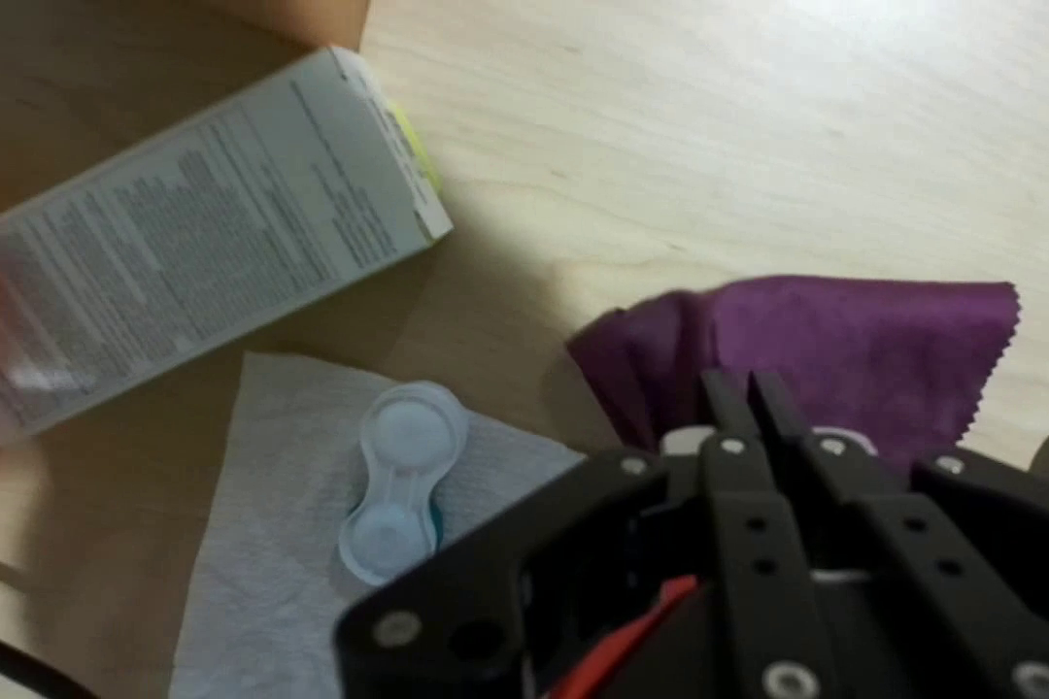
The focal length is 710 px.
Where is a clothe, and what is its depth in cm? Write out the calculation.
Position in the image: (857, 341)
Endpoints: (574, 362), (989, 376)
Span in the image = √((989 - 574)² + (376 - 362)²) = 415 px
Actual span ≈ 12.3 cm
Distance from the camera = focal length × actual span / span in the image = 710 × 12.3 / 415 = 21.0 cm
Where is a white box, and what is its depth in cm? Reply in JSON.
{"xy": [217, 223], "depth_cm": 17.6}
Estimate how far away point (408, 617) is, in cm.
8.7
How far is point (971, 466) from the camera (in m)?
0.120
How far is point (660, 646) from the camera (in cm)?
8.5
